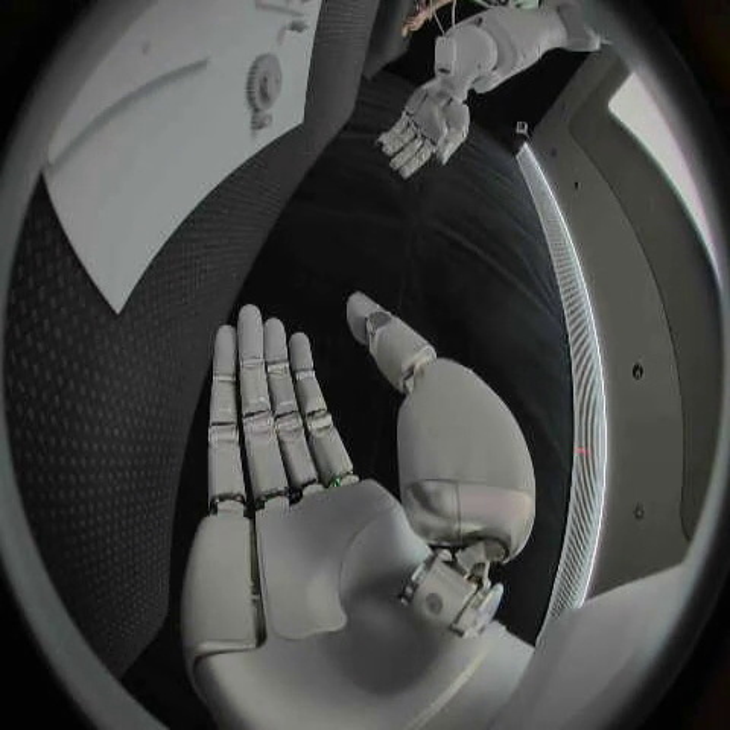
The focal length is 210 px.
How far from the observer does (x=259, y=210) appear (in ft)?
0.879

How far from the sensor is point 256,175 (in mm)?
220

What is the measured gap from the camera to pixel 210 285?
0.718ft

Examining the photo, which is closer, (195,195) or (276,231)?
(195,195)

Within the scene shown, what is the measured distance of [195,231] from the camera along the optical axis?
15.8 cm

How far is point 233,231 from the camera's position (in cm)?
22.7

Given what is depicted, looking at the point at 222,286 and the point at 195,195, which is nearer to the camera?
the point at 195,195

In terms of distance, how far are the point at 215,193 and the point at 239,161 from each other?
4.8cm

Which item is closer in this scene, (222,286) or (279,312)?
(222,286)

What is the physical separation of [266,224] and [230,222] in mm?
113

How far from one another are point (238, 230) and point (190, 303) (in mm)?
107

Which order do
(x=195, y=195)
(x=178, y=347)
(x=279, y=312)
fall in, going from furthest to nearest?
(x=279, y=312), (x=178, y=347), (x=195, y=195)

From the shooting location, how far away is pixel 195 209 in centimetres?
14.4

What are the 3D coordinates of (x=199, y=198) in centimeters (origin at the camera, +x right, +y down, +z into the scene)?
(-16.1, -13.4, 14.4)

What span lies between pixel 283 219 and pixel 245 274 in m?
0.125

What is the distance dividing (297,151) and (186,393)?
0.378m

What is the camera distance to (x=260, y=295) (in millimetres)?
314

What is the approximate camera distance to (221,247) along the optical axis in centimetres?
21.3

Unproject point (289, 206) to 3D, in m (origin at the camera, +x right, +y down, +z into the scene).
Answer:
(-0.143, -0.261, 0.360)

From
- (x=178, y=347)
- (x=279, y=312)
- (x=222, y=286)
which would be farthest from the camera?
(x=279, y=312)

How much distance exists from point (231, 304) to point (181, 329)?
4.51 inches

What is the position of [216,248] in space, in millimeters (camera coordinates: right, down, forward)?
(-179, -116, 205)

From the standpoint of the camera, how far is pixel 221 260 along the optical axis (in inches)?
8.80
